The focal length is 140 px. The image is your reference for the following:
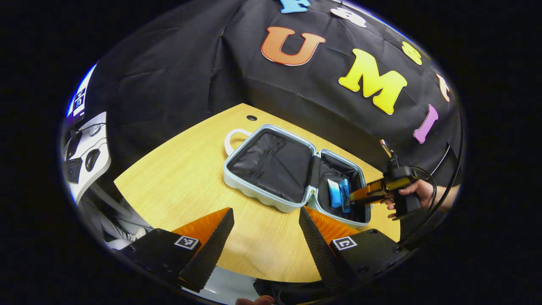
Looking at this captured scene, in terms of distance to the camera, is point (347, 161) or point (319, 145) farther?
point (319, 145)

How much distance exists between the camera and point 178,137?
0.354 meters

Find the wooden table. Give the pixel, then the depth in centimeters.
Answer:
(182, 178), 26.8 centimeters

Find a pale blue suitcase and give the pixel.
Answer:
(254, 192)

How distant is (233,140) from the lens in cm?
43.3

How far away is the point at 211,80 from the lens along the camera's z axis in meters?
0.567

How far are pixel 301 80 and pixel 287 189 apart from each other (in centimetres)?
56.7

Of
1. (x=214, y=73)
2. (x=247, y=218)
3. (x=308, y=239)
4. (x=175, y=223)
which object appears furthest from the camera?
(x=214, y=73)

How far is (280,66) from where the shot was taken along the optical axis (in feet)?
1.706

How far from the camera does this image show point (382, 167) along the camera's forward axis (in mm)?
668

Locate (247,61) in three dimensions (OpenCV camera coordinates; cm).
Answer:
(-12.0, -53.6, 52.0)

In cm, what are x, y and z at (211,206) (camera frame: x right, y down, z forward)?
(-12.7, 12.9, 24.6)

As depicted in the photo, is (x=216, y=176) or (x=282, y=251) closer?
(x=282, y=251)

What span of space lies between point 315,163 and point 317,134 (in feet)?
1.220

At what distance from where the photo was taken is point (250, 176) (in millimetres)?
301

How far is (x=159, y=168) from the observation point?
25.4 centimetres

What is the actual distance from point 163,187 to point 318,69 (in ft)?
2.495

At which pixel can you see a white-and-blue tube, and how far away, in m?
[333,192], 0.382 m

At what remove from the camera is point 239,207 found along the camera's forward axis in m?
0.271

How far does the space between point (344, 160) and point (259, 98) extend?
55.1 centimetres
